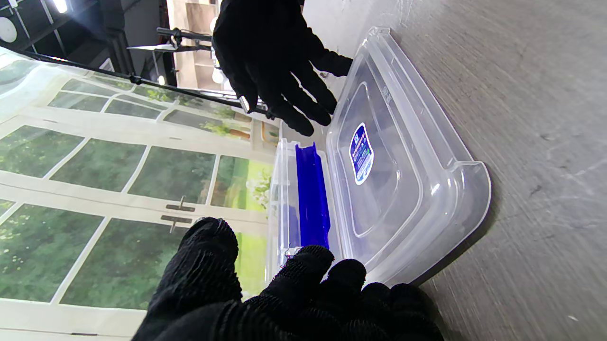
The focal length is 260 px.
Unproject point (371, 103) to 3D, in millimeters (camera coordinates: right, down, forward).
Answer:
(64, -66, 221)

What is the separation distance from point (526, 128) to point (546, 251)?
0.045 metres

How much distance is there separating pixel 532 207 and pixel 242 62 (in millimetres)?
241

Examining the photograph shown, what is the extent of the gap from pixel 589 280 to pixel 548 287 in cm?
1.2

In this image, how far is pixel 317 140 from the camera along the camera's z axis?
0.402 meters

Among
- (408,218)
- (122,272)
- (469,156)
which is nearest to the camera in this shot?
(469,156)

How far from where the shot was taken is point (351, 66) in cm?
26.8

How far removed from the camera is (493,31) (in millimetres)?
114

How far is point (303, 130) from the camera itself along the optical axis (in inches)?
12.31

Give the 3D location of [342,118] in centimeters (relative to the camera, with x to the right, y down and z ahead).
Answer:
(5.0, -6.9, 28.6)

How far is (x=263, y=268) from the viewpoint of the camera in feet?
2.048

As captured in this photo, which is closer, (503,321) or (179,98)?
(503,321)

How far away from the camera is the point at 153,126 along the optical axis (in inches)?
34.18

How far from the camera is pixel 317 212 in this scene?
11.01 inches

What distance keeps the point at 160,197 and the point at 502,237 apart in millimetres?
720

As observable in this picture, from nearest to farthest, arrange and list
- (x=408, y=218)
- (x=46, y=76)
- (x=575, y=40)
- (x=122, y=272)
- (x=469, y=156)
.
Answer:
(x=575, y=40) < (x=469, y=156) < (x=408, y=218) < (x=122, y=272) < (x=46, y=76)

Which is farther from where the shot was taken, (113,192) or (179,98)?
(179,98)

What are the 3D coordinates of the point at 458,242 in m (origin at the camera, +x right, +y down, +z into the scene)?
(0.075, 0.029, 0.120)

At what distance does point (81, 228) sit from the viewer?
1.804 ft

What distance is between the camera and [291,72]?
11.78 inches

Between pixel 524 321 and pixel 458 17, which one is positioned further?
pixel 458 17

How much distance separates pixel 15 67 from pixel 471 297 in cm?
137.0

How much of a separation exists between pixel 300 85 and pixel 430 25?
0.561 feet
